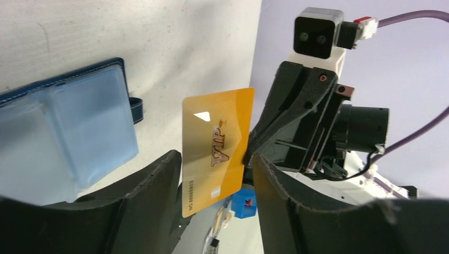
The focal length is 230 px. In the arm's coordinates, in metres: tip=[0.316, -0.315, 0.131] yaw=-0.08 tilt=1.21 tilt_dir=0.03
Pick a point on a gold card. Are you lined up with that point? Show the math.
Gold card: pixel (216, 148)
Going straight down, the gripper lands at: (215, 155)
Offset right in the picture ≈ 0.002 m
Offset up in the picture ≈ 0.005 m
Picture right, in the arm's axes = (cos(yaw), sin(yaw)) = (cos(-0.08), sin(-0.08)) = (0.997, -0.080)
Picture up, in the arm's axes = (-sin(yaw), cos(yaw)) = (0.080, 0.997)
Move = offset right × picture right + offset up × picture up = 0.002 × (0.997, -0.080) + 0.005 × (0.080, 0.997) = (0.002, 0.005) m
Target = tip + move = (0.316, -0.315) + (0.002, 0.005) = (0.318, -0.310) m
Length of the move = √(0.002² + 0.005²) = 0.005 m
Lined up (within 0.02 m)? 0.005 < 0.02, so yes
